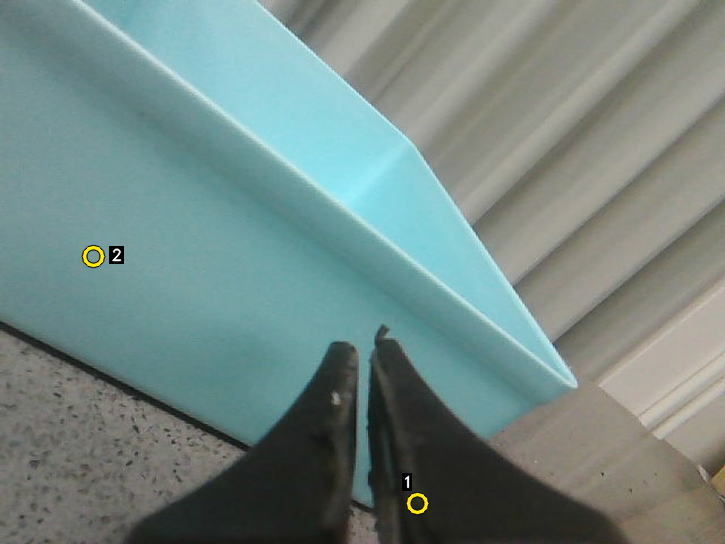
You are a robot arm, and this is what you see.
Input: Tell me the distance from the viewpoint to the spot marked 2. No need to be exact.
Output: 0.16 m
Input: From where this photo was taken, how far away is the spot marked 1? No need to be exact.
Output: 0.06 m
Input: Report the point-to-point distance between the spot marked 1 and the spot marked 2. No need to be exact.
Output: 0.13 m
